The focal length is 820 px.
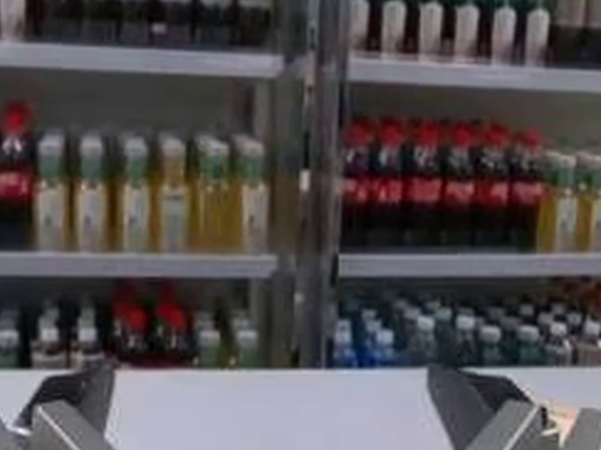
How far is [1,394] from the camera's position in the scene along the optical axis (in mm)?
572

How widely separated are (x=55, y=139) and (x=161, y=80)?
368mm

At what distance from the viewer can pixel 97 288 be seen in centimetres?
163.3

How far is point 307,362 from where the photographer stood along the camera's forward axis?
1.440m

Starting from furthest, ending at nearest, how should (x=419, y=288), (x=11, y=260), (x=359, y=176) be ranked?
(x=419, y=288) → (x=359, y=176) → (x=11, y=260)

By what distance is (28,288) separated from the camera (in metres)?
1.604

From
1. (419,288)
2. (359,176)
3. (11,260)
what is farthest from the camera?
(419,288)

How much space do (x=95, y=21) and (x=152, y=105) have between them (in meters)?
0.335

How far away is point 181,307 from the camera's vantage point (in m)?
1.544

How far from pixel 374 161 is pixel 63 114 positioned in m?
0.654

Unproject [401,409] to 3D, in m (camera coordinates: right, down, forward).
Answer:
(0.072, 0.133, 0.609)

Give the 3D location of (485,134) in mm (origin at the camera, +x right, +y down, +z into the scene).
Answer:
(359, -179, 1640)

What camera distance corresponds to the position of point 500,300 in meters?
1.846

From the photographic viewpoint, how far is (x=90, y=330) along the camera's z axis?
4.790 feet

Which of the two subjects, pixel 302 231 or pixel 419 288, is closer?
pixel 302 231

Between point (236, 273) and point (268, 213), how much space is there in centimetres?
12.5

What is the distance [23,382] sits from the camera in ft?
1.975

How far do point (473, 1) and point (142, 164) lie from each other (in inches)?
27.87

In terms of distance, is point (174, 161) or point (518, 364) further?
point (518, 364)

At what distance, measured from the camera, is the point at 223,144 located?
149.9cm

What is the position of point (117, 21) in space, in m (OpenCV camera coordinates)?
(-0.329, -0.365, 1.422)

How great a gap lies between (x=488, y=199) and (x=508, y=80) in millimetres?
227
